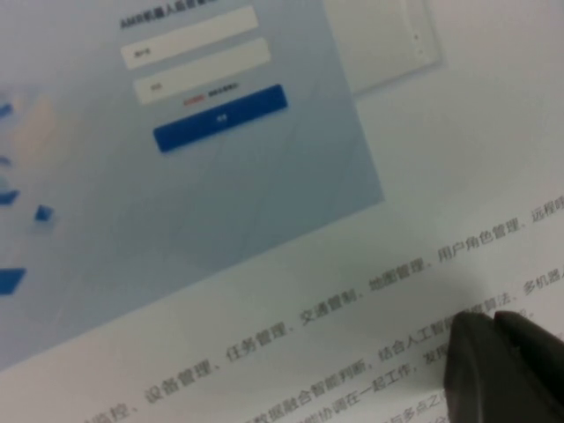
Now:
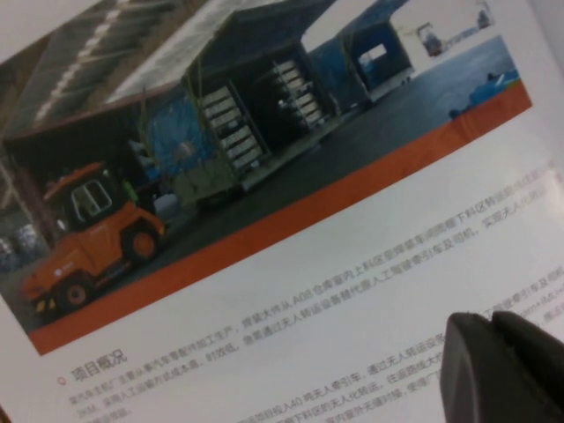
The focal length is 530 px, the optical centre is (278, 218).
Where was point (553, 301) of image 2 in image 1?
[551, 285]
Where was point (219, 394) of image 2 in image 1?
out of view
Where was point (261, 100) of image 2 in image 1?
out of view
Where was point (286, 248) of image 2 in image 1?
[190, 167]
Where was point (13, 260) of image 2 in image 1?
out of view
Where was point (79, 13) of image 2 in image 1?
out of view
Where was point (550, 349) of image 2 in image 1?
on the gripper
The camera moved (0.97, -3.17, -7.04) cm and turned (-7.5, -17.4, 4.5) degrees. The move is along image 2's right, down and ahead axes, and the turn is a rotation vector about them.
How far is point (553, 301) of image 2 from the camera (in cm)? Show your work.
Same point in image 1: (551, 285)
Lens distortion: small
Corrected for the turn = (551, 285) rotated by (7.5, 17.4, -4.5) degrees = (802, 188)
Disparity in x = 802 - 553 = 249 px
Pixels from centre = 802 - 278 = 524 px
Depth = (focal length · move right - pixels from centre · move ahead) / disparity = (530 · 0.97 - 524 · (-7.04)) / 249 = (514.1 - (-3688.96)) / 249 = 4203.06 / 249 = 16.9 cm
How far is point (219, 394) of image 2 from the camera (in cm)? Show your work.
Same point in image 1: out of view, so can't triangulate
Estimated depth ≈ 17.7 cm
